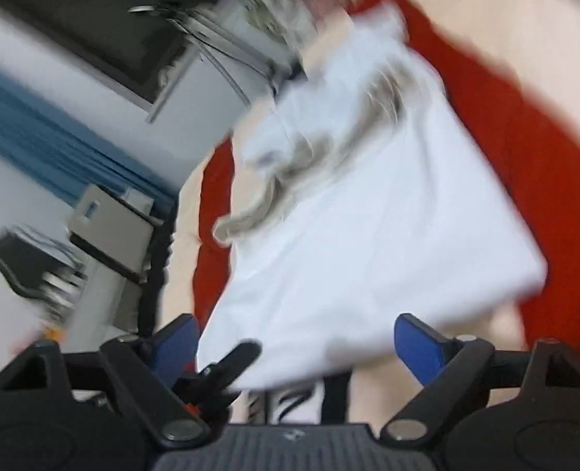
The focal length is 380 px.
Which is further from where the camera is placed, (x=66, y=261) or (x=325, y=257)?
(x=66, y=261)

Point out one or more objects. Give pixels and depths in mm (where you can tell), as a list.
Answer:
- shirt (367, 218)
- grey chair (109, 229): 1500 mm

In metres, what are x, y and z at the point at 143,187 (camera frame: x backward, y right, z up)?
(-2.020, -0.818, 0.265)

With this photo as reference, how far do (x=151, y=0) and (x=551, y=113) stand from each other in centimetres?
190.7

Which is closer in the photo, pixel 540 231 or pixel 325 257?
pixel 540 231

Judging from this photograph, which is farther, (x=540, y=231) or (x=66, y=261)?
(x=66, y=261)

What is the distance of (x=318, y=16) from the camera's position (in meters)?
1.086

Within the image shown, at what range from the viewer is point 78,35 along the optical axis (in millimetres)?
1593

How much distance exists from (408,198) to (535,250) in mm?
104

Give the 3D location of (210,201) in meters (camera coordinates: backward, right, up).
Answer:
(-0.638, -0.134, 0.056)

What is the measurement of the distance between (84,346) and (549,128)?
1.517 m

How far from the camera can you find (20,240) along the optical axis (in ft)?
5.443

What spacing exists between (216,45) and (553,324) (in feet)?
5.260

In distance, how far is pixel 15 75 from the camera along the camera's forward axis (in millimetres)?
1585

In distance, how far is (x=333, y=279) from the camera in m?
0.276

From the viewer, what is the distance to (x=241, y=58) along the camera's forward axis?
1537mm

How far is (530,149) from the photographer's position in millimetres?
204

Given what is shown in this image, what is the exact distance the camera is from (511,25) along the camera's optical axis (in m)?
0.274
